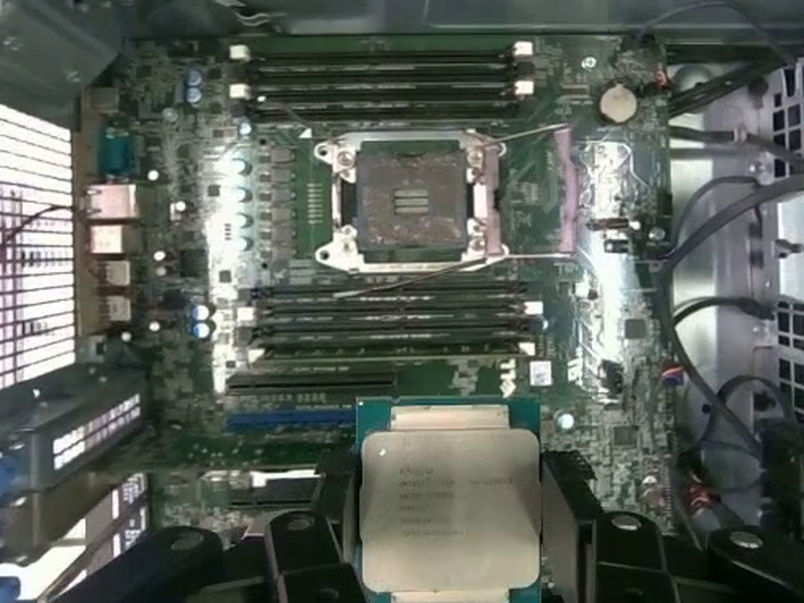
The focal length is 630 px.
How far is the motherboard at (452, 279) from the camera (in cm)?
34.1
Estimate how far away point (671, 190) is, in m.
0.359
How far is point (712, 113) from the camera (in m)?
0.364
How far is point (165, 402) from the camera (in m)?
0.335
